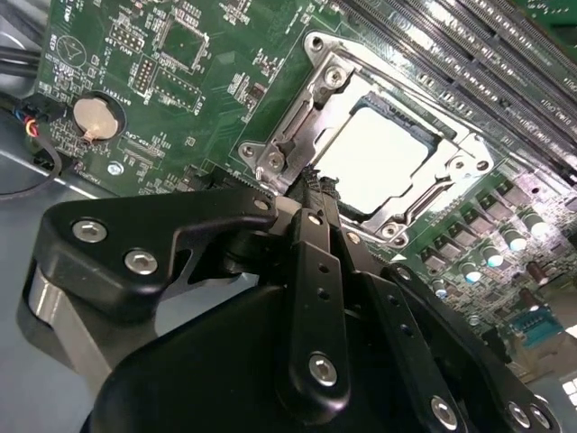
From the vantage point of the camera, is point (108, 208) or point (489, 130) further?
point (489, 130)

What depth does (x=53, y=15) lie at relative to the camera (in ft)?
0.465

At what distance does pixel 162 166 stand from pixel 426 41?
0.130 meters

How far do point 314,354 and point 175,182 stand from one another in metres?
0.140

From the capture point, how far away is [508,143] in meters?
0.157

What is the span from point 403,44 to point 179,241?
11.3 cm

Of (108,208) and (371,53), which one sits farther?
(371,53)

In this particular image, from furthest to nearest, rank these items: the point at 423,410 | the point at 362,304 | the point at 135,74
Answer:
1. the point at 135,74
2. the point at 362,304
3. the point at 423,410

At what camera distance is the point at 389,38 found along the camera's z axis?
0.135 metres

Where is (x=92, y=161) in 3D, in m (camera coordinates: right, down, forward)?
(-0.098, -0.027, 0.180)

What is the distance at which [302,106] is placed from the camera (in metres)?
0.150

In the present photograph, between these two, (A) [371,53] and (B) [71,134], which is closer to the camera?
(A) [371,53]

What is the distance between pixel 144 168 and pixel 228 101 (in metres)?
0.058

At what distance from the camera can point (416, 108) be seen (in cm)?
15.0

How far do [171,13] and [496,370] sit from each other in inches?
6.30

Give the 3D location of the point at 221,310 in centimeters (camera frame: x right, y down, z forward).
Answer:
(-1.4, 2.0, 7.4)

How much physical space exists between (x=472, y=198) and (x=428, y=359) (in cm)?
12.2

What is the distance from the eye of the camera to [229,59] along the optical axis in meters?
0.147

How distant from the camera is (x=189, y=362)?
6.0 centimetres

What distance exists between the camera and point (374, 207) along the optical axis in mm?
174

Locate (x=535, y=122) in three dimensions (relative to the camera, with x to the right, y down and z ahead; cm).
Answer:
(10.5, -3.9, 15.0)

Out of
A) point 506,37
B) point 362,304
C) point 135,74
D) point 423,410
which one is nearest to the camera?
point 423,410

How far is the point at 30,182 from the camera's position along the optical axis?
0.170 meters
